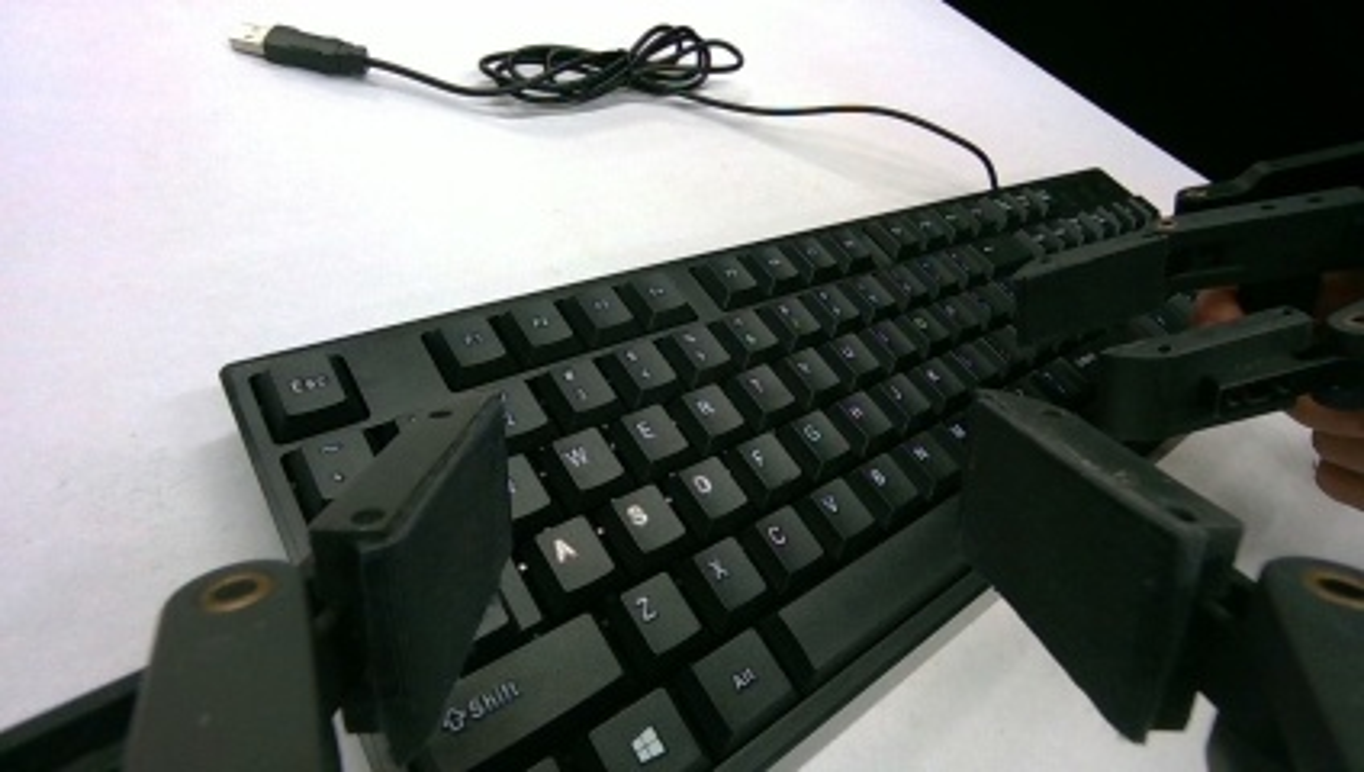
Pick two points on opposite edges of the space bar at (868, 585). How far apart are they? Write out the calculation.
Actual size ~ 1.5 cm
Edges: (855, 565), (893, 621)
Size in the image = sqrt((893 - 855)**2 + (621 - 565)**2) = 68 px
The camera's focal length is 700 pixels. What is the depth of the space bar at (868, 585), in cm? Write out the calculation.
Depth = focal length * actual size / size in the image = 700 * 1.5 / 68 = 15.4 cm
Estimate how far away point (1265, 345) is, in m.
0.156
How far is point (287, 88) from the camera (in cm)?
25.2
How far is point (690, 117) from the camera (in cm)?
32.8
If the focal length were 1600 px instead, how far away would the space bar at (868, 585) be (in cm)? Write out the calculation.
Depth = focal length * actual size / size in the image = 1600 * 1.5 / 68 = 35.3 cm
